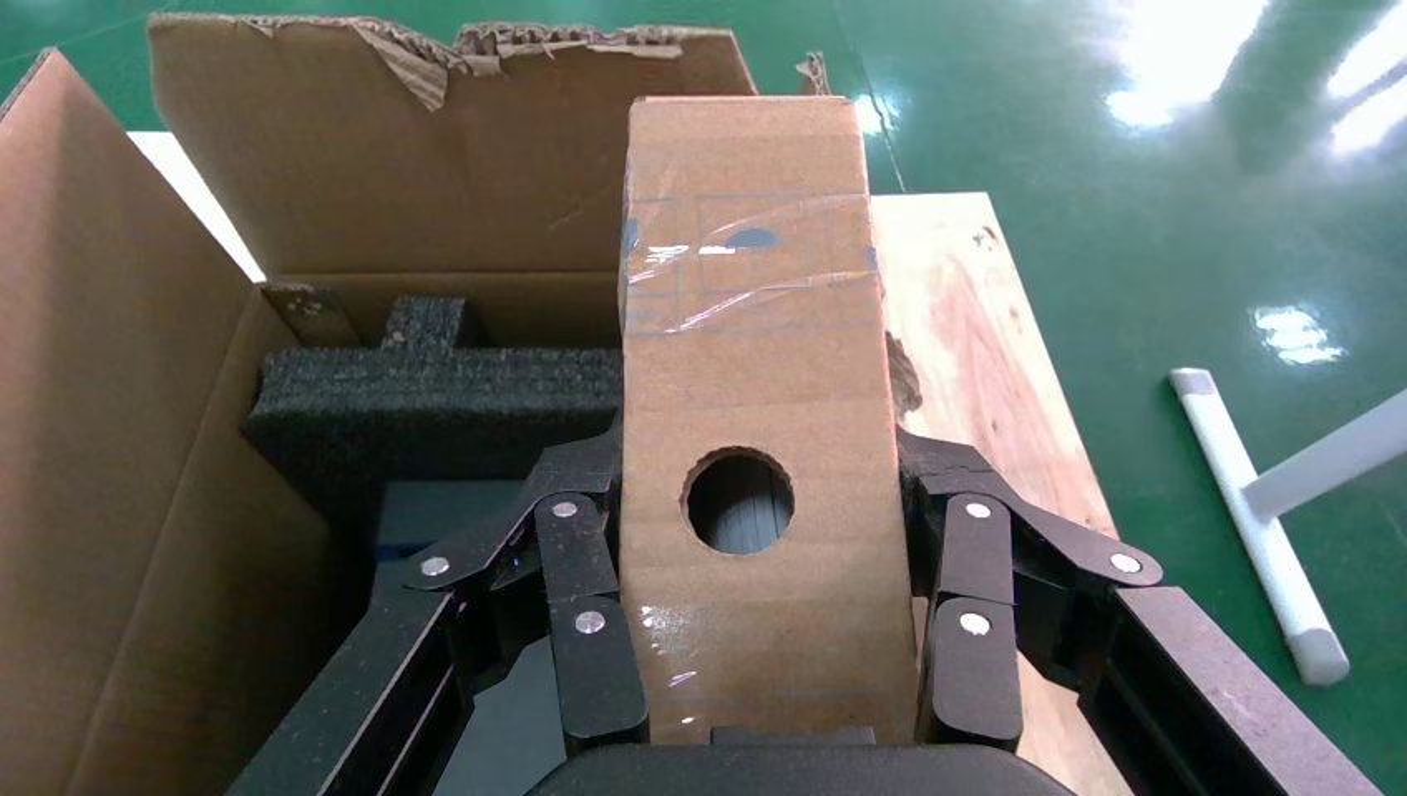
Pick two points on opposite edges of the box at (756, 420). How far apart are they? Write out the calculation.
Real span ~ 4.8 cm
Edges: (624, 420), (895, 420)
Span in pixels = 895 - 624 = 271 px
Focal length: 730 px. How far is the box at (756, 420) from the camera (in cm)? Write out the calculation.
Depth = focal length * real span / span in pixels = 730 * 4.8 / 271 = 12.9 cm
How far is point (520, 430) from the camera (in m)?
0.393
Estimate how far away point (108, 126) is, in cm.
30.3
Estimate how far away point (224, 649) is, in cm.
35.8
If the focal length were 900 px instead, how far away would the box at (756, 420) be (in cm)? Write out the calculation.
Depth = focal length * real span / span in pixels = 900 * 4.8 / 271 = 15.9 cm
